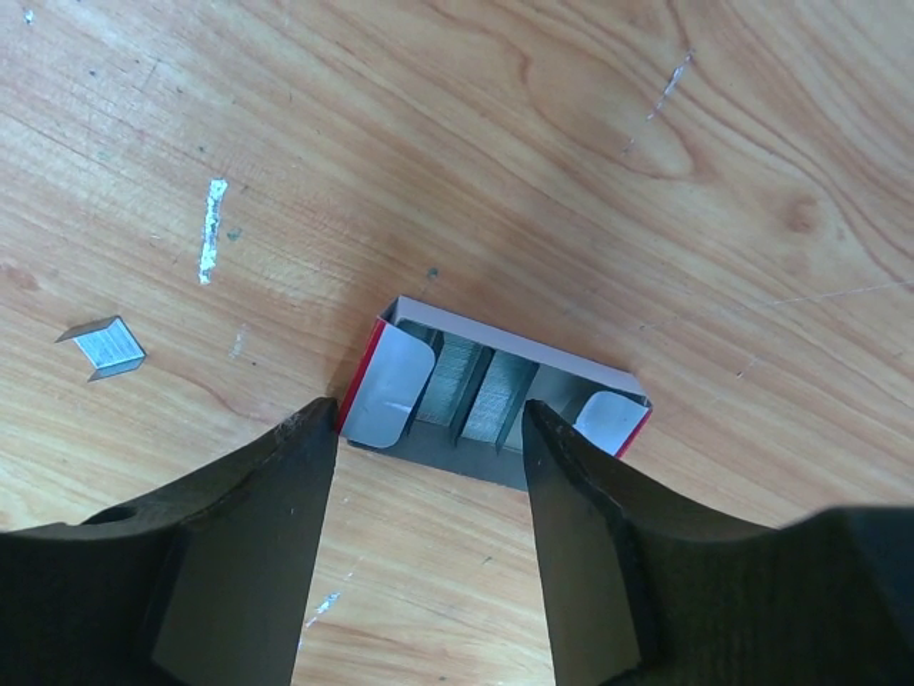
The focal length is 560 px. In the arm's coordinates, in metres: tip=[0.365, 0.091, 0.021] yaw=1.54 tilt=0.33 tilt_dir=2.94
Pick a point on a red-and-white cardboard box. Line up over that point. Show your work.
Red-and-white cardboard box: at (443, 386)
Going straight down, the gripper lands at: (428, 406)
Offset right in the image ≈ 0.005 m
Offset up in the image ≈ 0.007 m
Image right, in the arm's axes = (cos(yaw), sin(yaw)) = (cos(1.54), sin(1.54)) = (0.031, 1.000)
Image up, in the arm's axes = (-sin(yaw), cos(yaw)) = (-1.000, 0.031)
Move = offset right · image right + offset up · image up = 0.005 · (0.031, 1.000) + 0.007 · (-1.000, 0.031) = (-0.007, 0.005) m
Goal = tip + move = (0.365, 0.091) + (-0.007, 0.005) = (0.358, 0.096) m
Length of the move = √((-0.007)² + 0.005²) = 0.009 m
Lined up before the move (within 0.02 m)? 0.009 < 0.02, so yes
